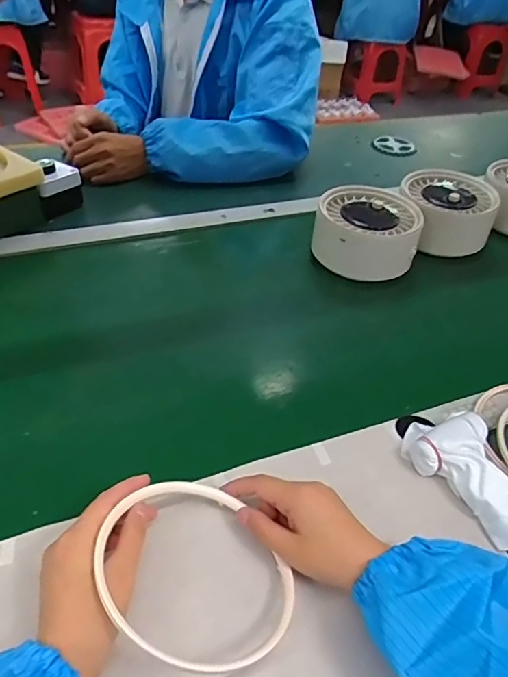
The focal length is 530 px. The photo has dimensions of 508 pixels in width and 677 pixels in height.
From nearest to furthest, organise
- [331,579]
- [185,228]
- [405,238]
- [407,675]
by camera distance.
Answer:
[407,675]
[331,579]
[405,238]
[185,228]

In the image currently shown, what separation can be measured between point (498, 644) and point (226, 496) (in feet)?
0.671

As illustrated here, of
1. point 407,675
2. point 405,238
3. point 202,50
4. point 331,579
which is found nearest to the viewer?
point 407,675

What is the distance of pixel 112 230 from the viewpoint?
0.765m

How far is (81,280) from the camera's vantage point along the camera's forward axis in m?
0.821

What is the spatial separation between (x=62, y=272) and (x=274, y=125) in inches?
16.30

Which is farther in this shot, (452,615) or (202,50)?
(202,50)

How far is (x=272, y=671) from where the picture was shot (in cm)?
35.0

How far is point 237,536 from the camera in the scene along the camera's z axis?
16.18 inches

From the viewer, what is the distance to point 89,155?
818mm

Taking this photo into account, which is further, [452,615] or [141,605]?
[141,605]

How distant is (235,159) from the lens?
33.82 inches

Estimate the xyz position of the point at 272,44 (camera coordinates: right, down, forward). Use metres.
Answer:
(0.032, -0.493, 0.881)

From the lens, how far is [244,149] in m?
0.843

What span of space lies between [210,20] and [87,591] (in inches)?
36.91

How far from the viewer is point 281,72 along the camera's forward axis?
0.887m

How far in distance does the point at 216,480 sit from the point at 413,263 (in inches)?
17.31

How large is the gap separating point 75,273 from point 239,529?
1.762 feet

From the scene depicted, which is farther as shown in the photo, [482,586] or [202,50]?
[202,50]

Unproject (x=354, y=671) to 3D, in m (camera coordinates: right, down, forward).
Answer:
(0.066, 0.218, 0.347)

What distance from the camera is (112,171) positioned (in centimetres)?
84.4

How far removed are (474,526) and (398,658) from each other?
0.159 meters

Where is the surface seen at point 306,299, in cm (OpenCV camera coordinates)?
(8.9, -6.6, 89.4)
